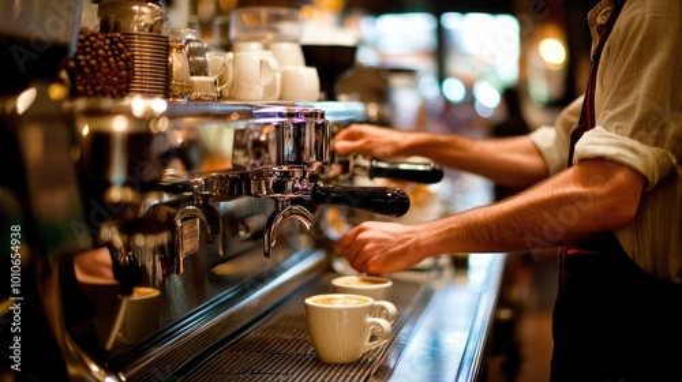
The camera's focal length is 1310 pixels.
The width across the white ceramic cup at (345, 326) works out to 0.08 meters.
The length of the black portafilter handle at (363, 198) is about 0.11 meters.
distance from the white ceramic cup at (345, 326) to the black portafilter handle at (363, 198) is roughly 0.16 meters
The distance from the camera to the white ceramic cup at (345, 326) is 1.56 meters.
